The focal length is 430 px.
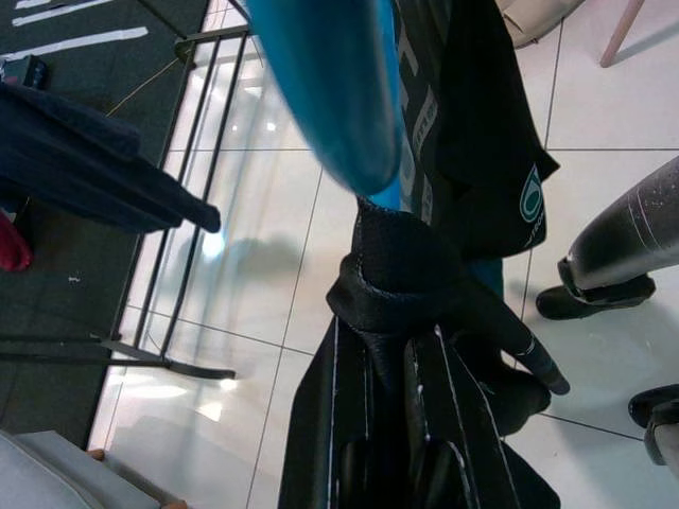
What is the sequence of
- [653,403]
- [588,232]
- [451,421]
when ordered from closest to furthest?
[451,421], [588,232], [653,403]

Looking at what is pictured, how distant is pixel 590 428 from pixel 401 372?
88.3 cm

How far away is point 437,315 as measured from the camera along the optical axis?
8.3 cm

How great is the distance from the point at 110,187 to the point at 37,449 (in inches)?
27.01

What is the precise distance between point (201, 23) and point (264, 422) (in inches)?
53.58

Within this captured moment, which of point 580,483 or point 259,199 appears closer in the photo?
point 580,483

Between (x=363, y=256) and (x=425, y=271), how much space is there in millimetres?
12

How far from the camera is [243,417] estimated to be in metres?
1.077

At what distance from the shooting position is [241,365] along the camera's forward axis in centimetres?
111.4

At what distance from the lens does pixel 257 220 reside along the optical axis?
1203 mm

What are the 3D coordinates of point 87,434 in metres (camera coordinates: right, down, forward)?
(-0.761, 0.548, 1.265)

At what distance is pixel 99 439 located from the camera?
1253 mm

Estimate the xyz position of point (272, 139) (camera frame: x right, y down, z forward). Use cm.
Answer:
(-20.7, -32.8, 125.3)

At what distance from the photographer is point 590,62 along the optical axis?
0.949m

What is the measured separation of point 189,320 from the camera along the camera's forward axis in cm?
120.2

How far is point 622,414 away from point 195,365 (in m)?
0.989

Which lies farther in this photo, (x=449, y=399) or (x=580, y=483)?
(x=580, y=483)

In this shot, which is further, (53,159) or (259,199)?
(259,199)

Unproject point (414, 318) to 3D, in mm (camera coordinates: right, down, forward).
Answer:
(13, 13, 80)

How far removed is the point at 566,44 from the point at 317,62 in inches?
44.79

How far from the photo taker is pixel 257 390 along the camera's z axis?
3.541ft

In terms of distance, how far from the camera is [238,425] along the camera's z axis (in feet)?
3.536

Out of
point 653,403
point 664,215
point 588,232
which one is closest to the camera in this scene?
point 664,215
